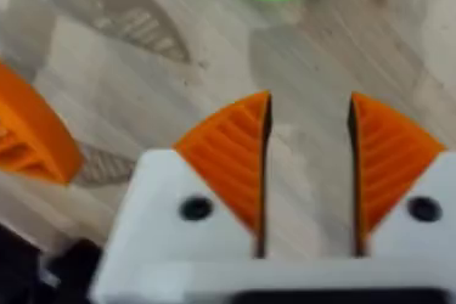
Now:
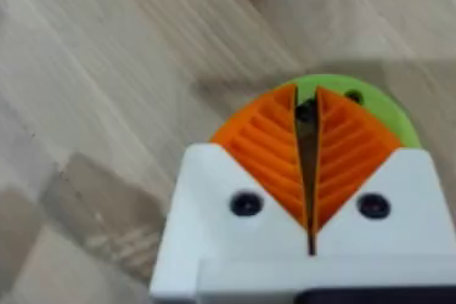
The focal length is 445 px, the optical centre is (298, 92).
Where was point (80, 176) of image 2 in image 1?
out of view
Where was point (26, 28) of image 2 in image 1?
out of view
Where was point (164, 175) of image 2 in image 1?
out of view
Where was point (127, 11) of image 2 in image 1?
out of view
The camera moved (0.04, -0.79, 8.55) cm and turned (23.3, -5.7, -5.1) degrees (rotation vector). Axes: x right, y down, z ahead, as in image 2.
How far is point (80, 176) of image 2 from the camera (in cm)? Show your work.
Same point in image 1: out of view, so can't triangulate
Depth ≈ 23.7 cm
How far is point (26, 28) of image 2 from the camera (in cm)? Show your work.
Same point in image 1: out of view, so can't triangulate
Depth ≈ 24.0 cm
